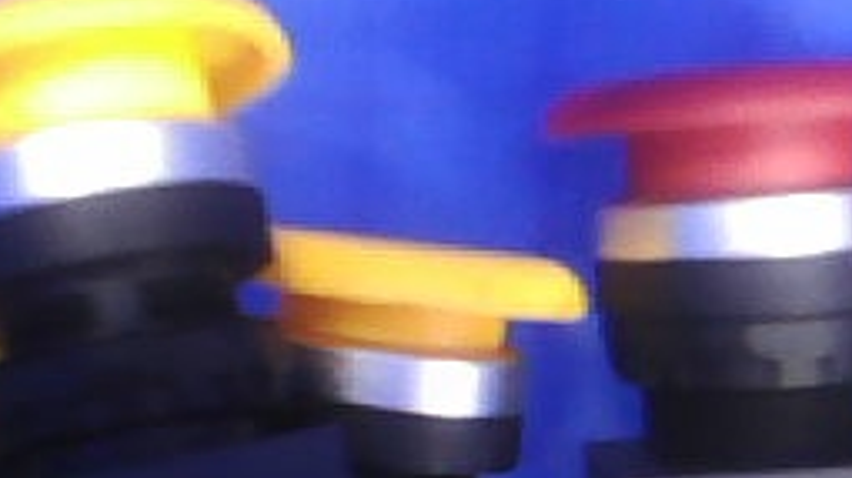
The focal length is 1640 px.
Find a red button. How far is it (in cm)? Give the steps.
Pixel: (743, 128)
Edges: (747, 69), (759, 192)
Span in the image = sqrt((759 - 747)**2 + (192 - 69)**2) = 124 px
Actual span ~ 1.1 cm
Distance from the camera = focal length * actual span / span in the image = 1640 * 1.1 / 124 = 14.5 cm
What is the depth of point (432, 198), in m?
0.177
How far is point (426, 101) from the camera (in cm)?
17.7
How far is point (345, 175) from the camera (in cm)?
17.7
